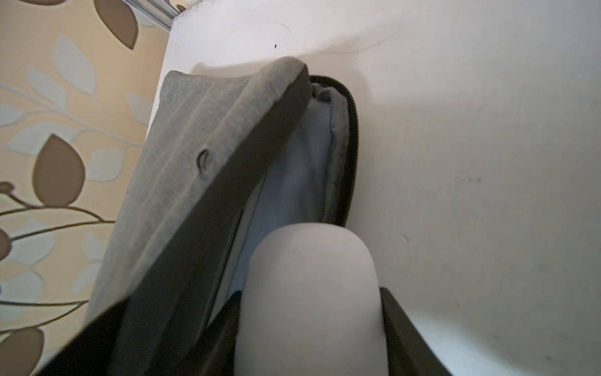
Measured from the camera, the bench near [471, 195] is 11.9 cm away.
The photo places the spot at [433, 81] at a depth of 13.9 cm.
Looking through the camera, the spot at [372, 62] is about 16.5 cm away.
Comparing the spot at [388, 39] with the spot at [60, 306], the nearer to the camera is the spot at [388, 39].
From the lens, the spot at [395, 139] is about 14.6 cm away.
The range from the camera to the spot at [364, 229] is 14.8 cm.
